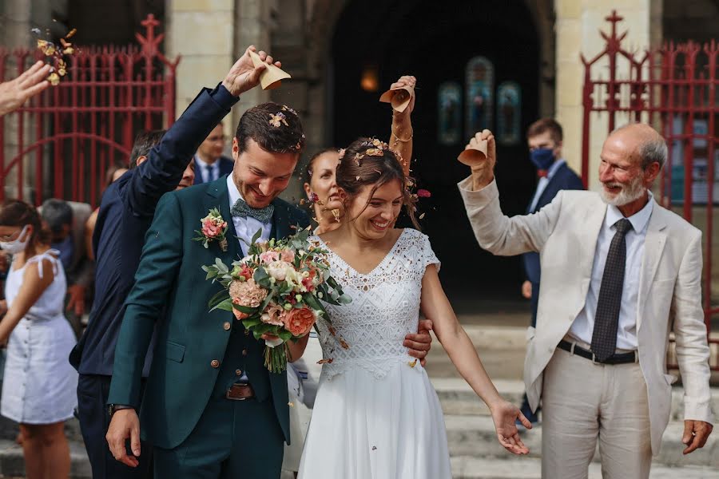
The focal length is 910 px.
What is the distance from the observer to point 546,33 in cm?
1377

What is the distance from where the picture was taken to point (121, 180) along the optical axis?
144 inches

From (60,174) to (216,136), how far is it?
1949mm

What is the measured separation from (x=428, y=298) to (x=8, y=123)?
7.22m

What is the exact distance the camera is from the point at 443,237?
23875mm

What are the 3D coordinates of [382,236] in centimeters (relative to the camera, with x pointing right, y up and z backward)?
(8, 1, -316)

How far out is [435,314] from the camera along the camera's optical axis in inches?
127

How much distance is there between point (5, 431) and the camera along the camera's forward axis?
6570 mm

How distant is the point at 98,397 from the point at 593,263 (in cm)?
209

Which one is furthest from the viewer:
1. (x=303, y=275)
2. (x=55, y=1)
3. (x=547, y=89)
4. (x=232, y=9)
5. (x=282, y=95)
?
(x=547, y=89)

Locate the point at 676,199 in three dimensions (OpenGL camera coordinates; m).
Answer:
(3.39, 0.43, -9.76)

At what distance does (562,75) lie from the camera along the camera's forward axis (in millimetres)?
8539

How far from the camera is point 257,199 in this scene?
3059 millimetres

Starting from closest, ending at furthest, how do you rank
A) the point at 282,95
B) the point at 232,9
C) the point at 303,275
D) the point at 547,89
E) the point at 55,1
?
1. the point at 303,275
2. the point at 282,95
3. the point at 232,9
4. the point at 55,1
5. the point at 547,89

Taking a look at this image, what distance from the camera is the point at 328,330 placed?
3162mm

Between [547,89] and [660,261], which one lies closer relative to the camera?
[660,261]

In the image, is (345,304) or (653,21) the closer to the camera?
(345,304)

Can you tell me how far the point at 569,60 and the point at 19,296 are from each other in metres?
5.67

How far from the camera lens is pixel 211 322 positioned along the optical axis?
297 centimetres

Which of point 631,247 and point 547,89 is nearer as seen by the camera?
point 631,247

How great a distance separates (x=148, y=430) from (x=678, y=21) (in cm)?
1161

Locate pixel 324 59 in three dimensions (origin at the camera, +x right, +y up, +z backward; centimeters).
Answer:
(-53, 276, -1396)

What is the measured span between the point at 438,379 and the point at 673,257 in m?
3.32
